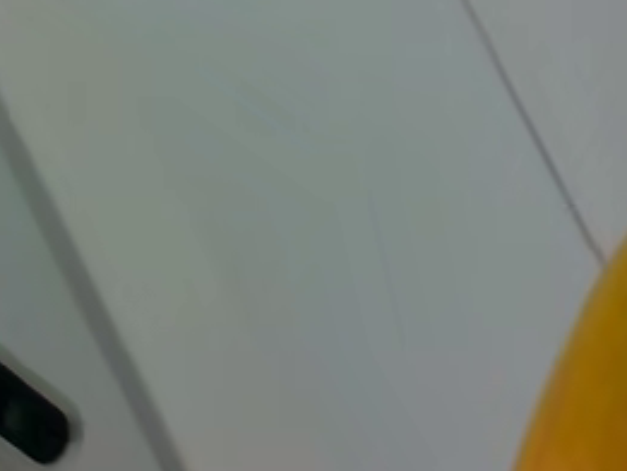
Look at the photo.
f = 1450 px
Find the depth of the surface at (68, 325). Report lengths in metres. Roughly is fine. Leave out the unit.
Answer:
1.31
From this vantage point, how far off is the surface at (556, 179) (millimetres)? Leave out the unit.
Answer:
578
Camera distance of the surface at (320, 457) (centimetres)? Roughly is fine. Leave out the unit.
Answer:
97
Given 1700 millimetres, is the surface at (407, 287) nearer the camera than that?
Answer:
yes
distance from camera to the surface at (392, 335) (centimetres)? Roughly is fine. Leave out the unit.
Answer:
77
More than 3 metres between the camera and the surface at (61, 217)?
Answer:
no
